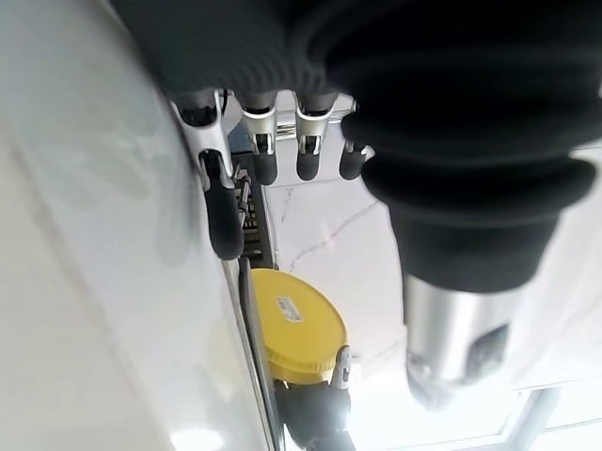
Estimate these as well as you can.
> closer to camera: the point at (576, 243) or the point at (426, 378)?
the point at (426, 378)
> So how far away from us is the point at (110, 46) in this picture?
about 6.3cm
> Which one is closer to the lens, the point at (235, 89) or the point at (476, 46), in this image?
the point at (476, 46)
> What is the distance between the point at (419, 245) and the point at (476, 46), measured point to point?
about 3.6cm
> Distance of the point at (71, 386) from the lens?
about 5.4cm
> What's the depth of the point at (419, 245) in this frame?
about 6.4cm
